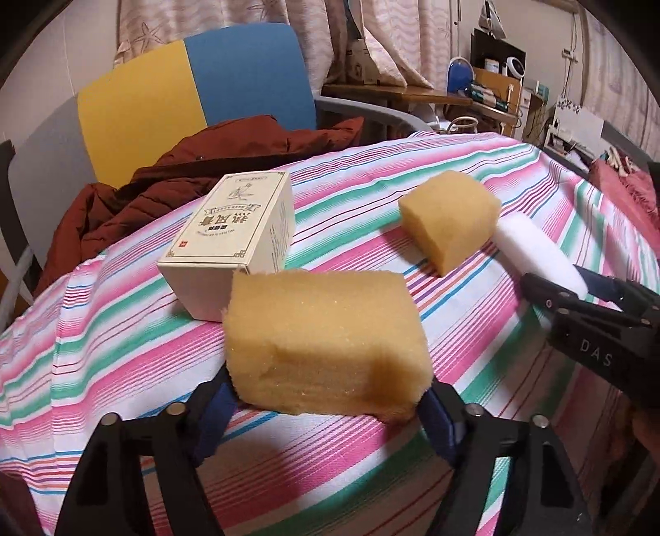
(1) Can you tell me which is farther away, the spot at (196, 215) or the spot at (408, 205)?
Solution: the spot at (408, 205)
(2) Can you tell me which is farther away, the spot at (373, 267) or the spot at (170, 215)?
Solution: the spot at (170, 215)
(3) Can you tell me which is farther away, the spot at (374, 205) or the spot at (228, 443)?
Solution: the spot at (374, 205)
(4) Tell me the distance between the camera and the spot at (286, 344). Measure in millimetres. A rough figure will do.
Solution: about 81 millimeters
(5) Tell me how far it is between the spot at (373, 267) and the spot at (170, 215). Measure in millimetres. A rough figure will do.
Solution: about 215 millimeters
(6) Roughly how far is the spot at (228, 443) from the spot at (286, 344) in the actual scene? Measure in millimetres. A rough figure will do.
Solution: about 64 millimeters
